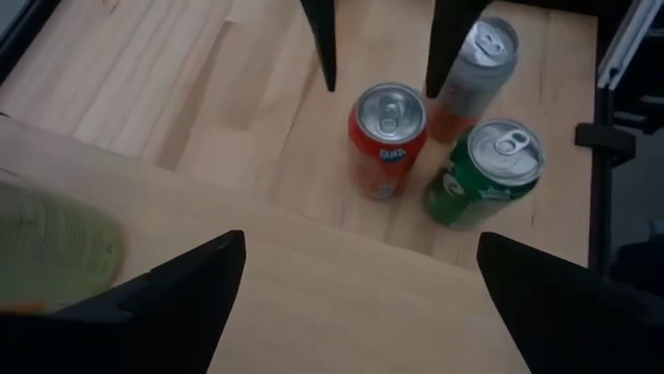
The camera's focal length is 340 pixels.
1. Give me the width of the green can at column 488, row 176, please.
60 millimeters
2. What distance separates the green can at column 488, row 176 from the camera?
235 millimeters
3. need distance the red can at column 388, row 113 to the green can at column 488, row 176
84 millimeters
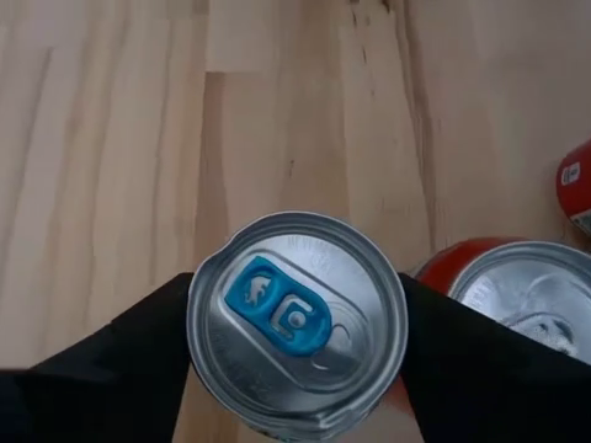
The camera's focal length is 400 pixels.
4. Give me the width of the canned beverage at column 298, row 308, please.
48 millimeters
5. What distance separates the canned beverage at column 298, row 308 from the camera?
89 millimeters
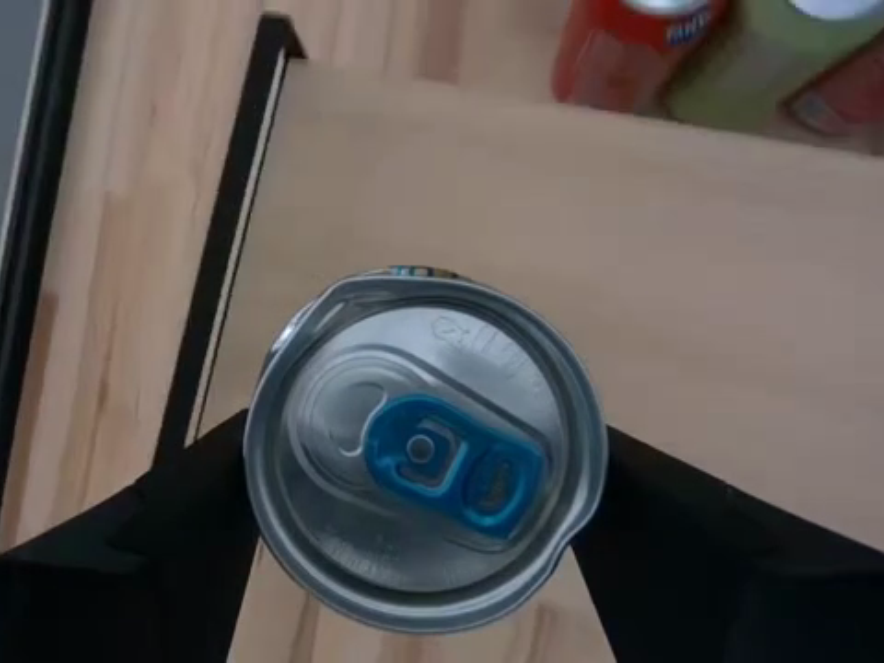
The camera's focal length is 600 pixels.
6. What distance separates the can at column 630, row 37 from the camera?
265 millimeters
